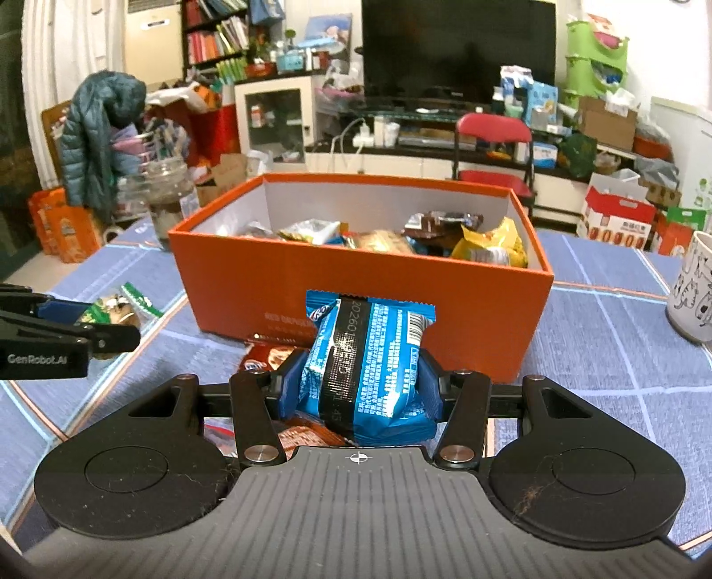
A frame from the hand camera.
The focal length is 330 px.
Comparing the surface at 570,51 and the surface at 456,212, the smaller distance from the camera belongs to the surface at 456,212.
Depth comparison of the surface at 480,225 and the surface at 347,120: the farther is the surface at 347,120.
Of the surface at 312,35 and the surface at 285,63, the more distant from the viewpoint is the surface at 312,35.
